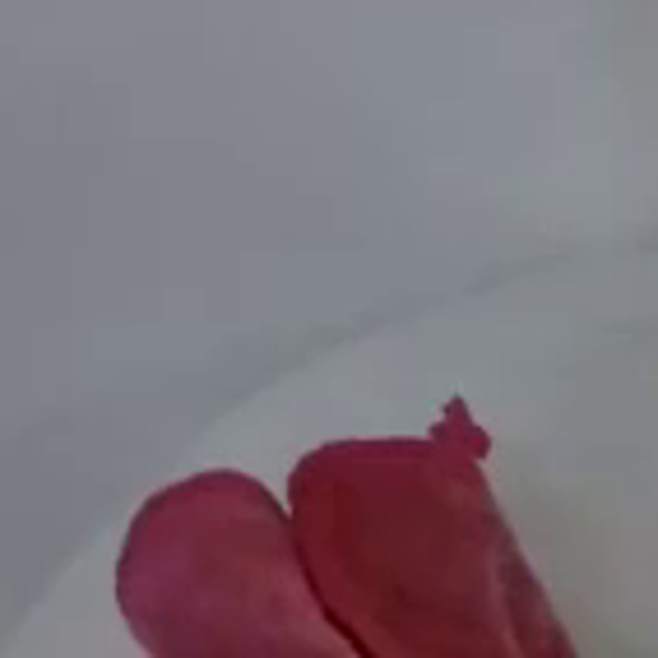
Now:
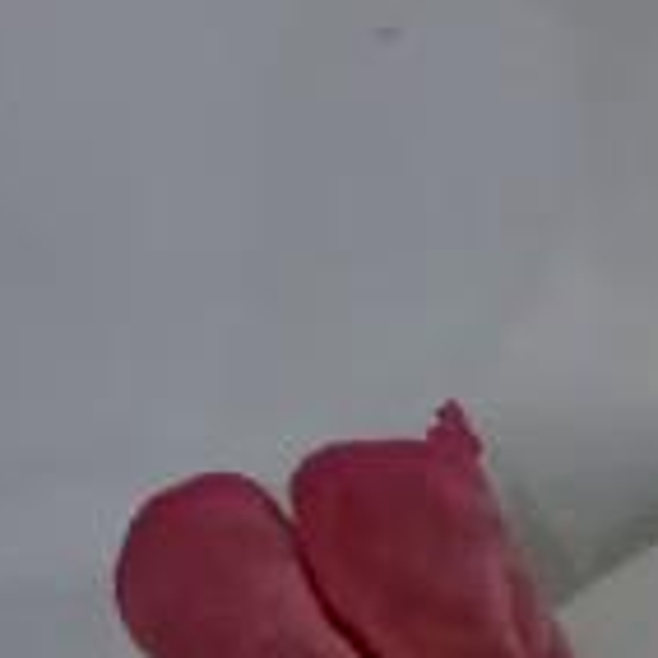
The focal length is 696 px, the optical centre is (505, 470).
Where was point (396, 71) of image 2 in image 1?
[445, 23]
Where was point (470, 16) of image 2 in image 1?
out of view
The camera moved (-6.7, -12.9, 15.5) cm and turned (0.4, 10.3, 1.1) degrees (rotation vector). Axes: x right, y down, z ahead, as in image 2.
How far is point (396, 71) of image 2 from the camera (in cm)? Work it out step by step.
In image 1: (445, 23)
Lens distortion: too large to triangulate
Depth by eye: about 16.8 cm
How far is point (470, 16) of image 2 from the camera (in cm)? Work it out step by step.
In image 1: out of view, so can't triangulate
Depth by eye: about 16.5 cm
